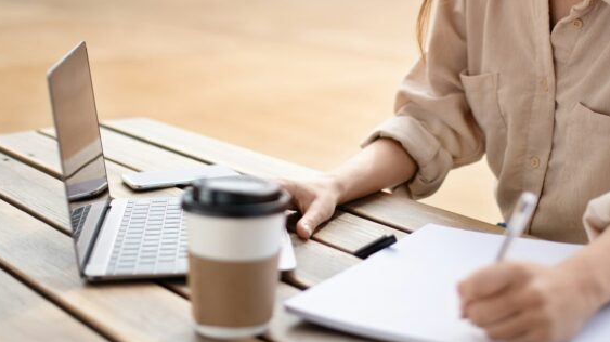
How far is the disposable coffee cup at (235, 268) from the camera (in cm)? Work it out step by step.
Edge pixels: (230, 176), (243, 338)
Actual size ~ 16.6 cm
Apparent size = sqrt((243 - 230)**2 + (338 - 176)**2) = 163 px
Focal length ~ 940 px
Depth = focal length * actual size / apparent size = 940 * 16.6 / 163 = 95.7 cm
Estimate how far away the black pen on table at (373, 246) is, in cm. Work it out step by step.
Edge pixels: (355, 256), (396, 236)
Actual size ~ 6.2 cm
Apparent size = sqrt((396 - 355)**2 + (256 - 236)**2) = 46 px
Depth = focal length * actual size / apparent size = 940 * 6.2 / 46 = 126.7 cm
